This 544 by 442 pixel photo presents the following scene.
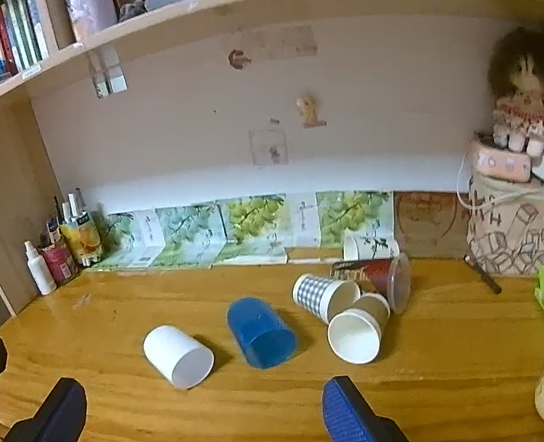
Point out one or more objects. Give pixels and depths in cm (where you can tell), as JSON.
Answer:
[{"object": "wooden desk", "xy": [260, 417], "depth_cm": 38.5}, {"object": "checkered paper cup", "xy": [324, 298], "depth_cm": 49.3}, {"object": "blue cup", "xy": [260, 332], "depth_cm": 44.4}, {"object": "white paper cup", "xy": [356, 334], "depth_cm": 44.0}, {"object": "dark red cup", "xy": [386, 275], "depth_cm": 50.0}, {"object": "doll", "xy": [527, 114]}]

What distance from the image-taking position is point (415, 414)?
1.174 ft

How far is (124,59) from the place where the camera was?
0.623 meters

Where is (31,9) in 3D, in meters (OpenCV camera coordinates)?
(-0.397, -0.408, 0.480)

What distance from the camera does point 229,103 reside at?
694mm

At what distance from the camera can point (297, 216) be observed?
0.765m

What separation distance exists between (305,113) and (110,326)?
1.735ft

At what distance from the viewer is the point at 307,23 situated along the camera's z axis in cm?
60.1

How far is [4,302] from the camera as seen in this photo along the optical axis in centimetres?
65.1

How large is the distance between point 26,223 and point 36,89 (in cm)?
33.1

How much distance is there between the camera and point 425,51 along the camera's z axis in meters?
0.579

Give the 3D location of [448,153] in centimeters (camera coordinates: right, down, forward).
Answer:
(34.0, -13.9, 64.6)

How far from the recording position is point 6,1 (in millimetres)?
477

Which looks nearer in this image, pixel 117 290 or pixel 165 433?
pixel 165 433

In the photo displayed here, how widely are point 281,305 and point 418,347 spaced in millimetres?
229

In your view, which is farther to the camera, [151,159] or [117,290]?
[151,159]

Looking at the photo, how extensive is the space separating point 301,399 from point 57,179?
31.62 inches

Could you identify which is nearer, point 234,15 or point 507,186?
point 234,15
